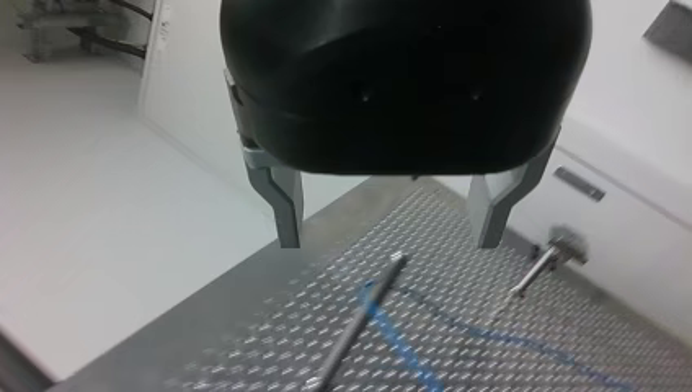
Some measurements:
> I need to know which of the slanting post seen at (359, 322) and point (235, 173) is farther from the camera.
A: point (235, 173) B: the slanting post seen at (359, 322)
A
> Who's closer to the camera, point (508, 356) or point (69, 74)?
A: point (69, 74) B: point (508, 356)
B
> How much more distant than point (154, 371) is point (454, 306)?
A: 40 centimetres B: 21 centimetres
B
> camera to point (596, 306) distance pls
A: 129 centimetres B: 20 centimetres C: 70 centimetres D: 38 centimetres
C
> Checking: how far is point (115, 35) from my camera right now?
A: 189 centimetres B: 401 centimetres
A
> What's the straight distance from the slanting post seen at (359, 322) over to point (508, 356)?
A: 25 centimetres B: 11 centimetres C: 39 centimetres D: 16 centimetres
A
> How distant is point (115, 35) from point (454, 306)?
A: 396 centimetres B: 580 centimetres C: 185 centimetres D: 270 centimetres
C
